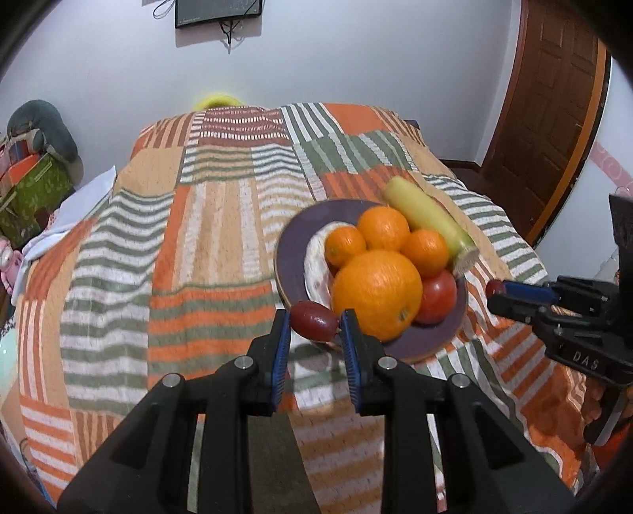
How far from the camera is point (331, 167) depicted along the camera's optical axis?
1.194ft

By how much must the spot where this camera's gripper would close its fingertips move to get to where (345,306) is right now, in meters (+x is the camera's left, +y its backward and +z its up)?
(-0.018, -0.020, 0.002)

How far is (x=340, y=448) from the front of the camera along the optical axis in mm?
124

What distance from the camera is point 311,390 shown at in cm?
15.4

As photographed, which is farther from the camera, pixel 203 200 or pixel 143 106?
pixel 143 106

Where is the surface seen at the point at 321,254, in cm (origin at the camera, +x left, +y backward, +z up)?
(-0.3, -20.3, 0.1)

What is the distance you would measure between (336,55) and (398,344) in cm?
135.8

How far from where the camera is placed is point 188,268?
0.20 metres

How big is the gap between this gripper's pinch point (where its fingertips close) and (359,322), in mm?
32

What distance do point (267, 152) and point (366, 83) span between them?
114.7 cm

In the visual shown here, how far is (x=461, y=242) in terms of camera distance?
17.8cm

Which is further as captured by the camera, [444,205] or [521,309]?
[444,205]

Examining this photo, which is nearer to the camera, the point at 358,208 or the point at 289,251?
the point at 289,251

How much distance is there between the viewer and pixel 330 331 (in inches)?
4.64

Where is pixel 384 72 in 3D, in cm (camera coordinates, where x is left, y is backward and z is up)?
(-38.4, -107.6, 105.4)

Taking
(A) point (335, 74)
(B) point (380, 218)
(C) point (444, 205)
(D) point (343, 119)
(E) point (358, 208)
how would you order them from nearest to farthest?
(B) point (380, 218)
(E) point (358, 208)
(C) point (444, 205)
(D) point (343, 119)
(A) point (335, 74)

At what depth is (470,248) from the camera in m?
0.17

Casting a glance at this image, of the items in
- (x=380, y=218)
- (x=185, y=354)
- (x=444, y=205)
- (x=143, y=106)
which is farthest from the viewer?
(x=143, y=106)

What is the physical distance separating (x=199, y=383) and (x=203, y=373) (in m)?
0.10

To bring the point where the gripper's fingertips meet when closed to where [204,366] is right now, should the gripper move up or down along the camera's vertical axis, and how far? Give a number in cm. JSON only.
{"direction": "down", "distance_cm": 4.8}

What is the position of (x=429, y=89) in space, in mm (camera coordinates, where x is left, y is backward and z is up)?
(-736, -1204, 1094)

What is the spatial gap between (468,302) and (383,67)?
1.42 m

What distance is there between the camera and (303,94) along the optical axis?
1090mm

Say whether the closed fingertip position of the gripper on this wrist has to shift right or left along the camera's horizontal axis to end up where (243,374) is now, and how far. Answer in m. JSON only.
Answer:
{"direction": "left", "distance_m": 0.023}

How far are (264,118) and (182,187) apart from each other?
255 millimetres

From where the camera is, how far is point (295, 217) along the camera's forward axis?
24.4 centimetres

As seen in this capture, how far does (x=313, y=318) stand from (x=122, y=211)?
285mm
